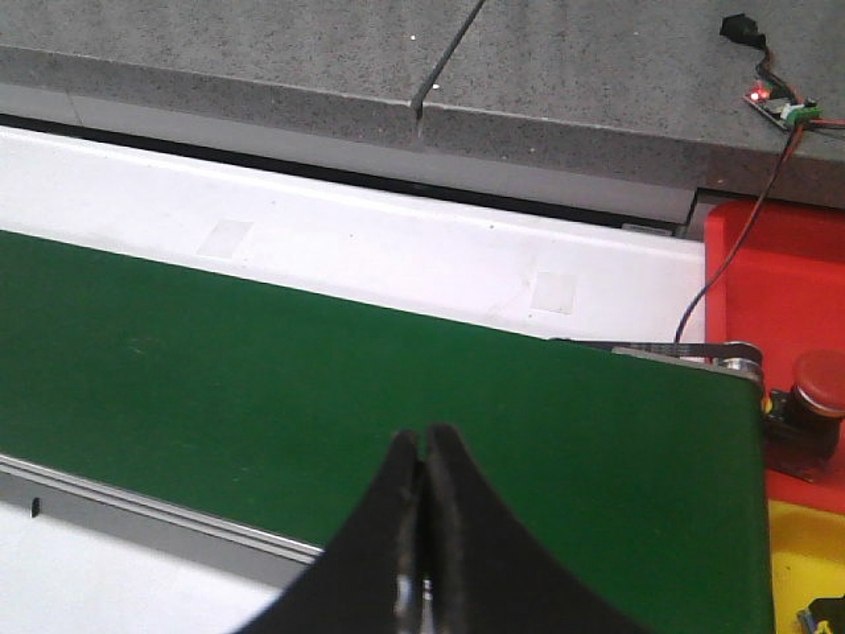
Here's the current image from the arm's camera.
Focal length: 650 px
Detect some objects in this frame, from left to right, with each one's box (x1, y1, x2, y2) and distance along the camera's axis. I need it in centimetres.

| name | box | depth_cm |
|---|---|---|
| green board | [0, 232, 772, 634] | 34.8 |
| red plastic bin | [705, 202, 845, 514] | 48.1 |
| yellow plastic bin | [770, 501, 845, 634] | 34.7 |
| red push button | [794, 350, 845, 417] | 33.9 |

